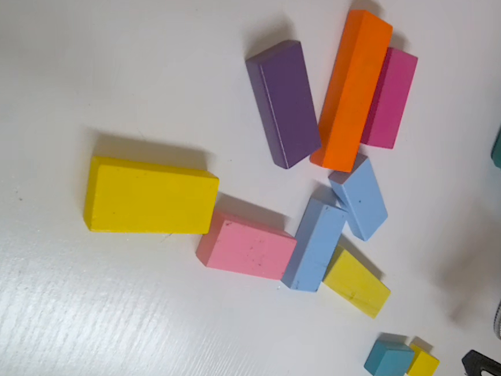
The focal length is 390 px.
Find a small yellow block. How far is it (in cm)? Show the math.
Location: (140, 197)
Edges: (87, 192), (213, 209)
Apparent size = sqrt((213 - 87)^2 + (209 - 192)^2) = 127 px
Real size ≈ 6.0 cm
Depth = focal length * real size / apparent size = 390 * 6.0 / 127 = 18.4 cm
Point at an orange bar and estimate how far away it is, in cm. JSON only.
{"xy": [367, 33], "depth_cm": 22.9}
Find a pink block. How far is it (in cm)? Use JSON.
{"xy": [394, 84], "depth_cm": 25.6}
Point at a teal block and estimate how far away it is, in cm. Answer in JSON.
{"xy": [390, 356], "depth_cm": 38.0}
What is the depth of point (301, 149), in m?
0.228
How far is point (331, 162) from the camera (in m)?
0.248
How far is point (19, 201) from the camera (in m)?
0.165
